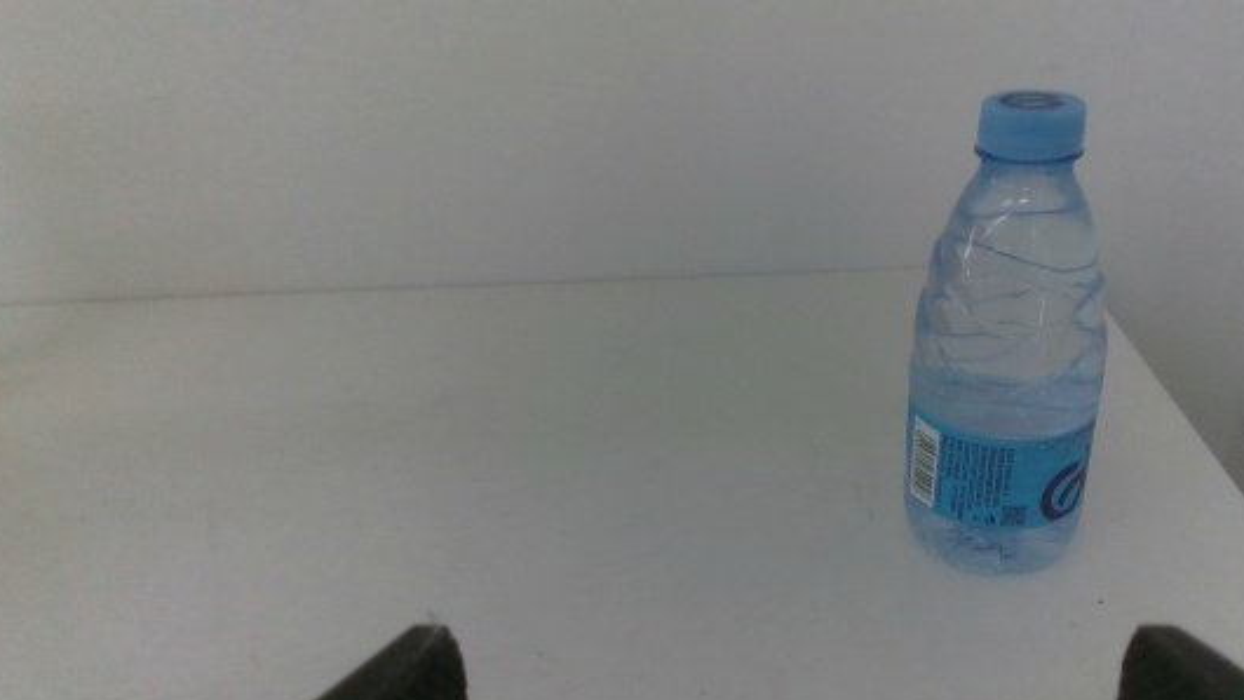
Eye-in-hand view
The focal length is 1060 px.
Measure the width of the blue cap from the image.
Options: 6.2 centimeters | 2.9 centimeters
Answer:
2.9 centimeters
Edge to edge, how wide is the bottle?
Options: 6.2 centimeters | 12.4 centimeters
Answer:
6.2 centimeters
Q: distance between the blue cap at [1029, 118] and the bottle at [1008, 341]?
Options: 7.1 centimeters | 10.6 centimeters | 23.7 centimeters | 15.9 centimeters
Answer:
7.1 centimeters
